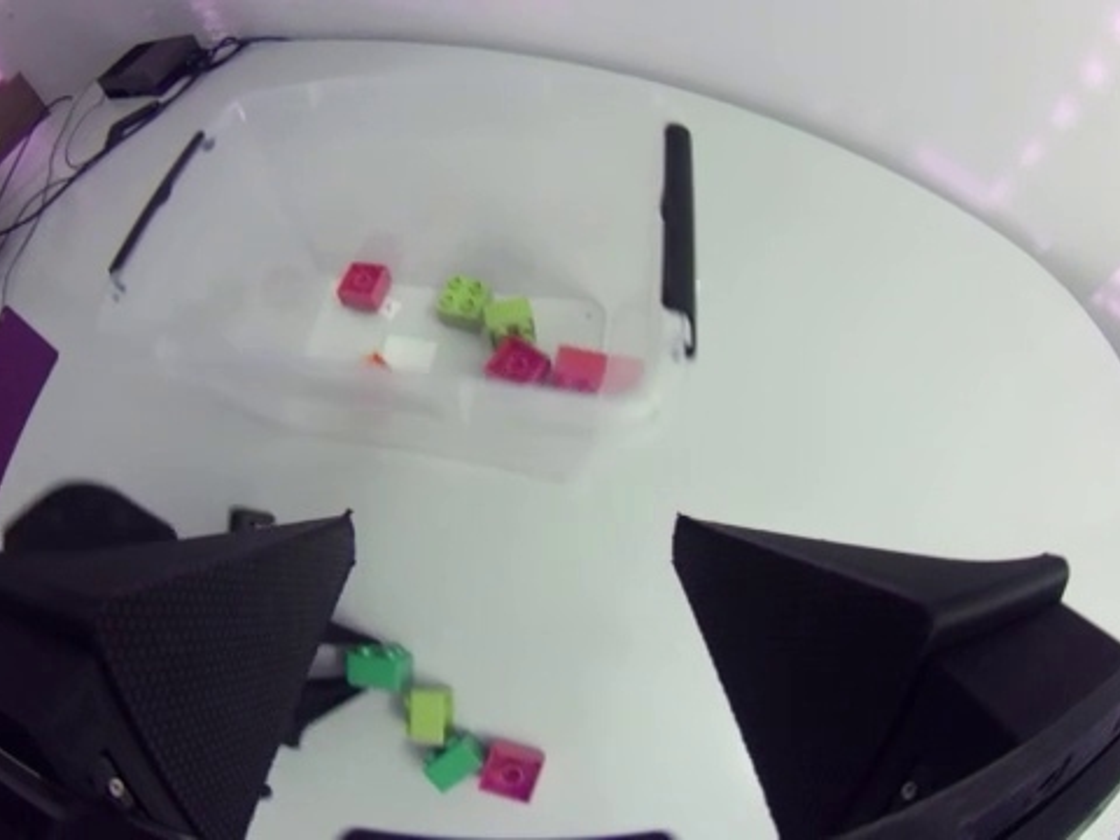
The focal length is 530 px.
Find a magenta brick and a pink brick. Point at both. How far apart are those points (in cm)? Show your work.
Magenta brick: pixel (519, 362), depth ≈ 34.7 cm
Pink brick: pixel (367, 276), depth ≈ 39.1 cm
Gap across the image ≈ 13.6 cm
Depth gap = 39.1 - 34.7 = 4.4 cm
Total distance = √(gap across the image² + depth gap²) = √(13.6² + 4.4²) = 14.3 cm
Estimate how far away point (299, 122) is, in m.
0.282
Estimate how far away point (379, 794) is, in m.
0.260
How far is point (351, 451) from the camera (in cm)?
35.8
